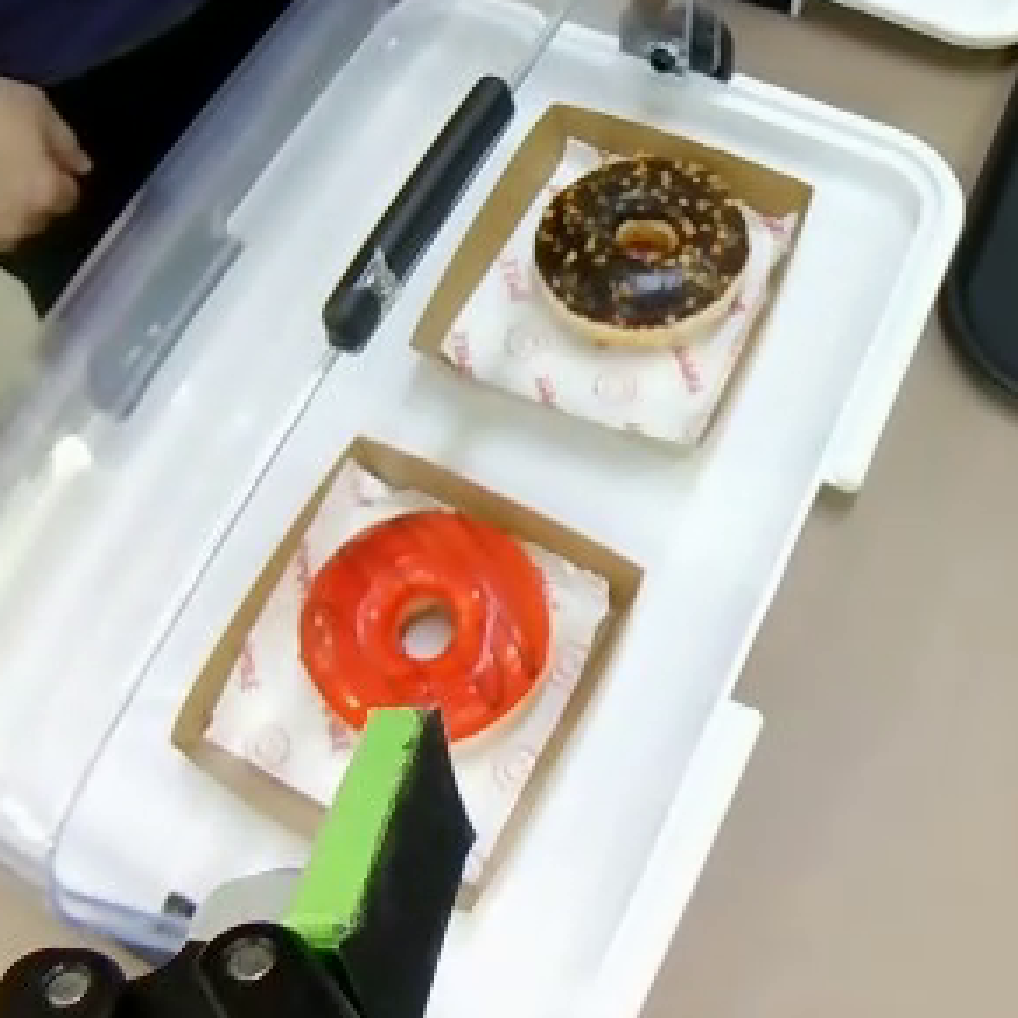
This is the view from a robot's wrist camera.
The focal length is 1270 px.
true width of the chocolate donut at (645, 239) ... 9.0 centimetres
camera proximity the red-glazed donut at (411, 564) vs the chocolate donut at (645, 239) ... the red-glazed donut
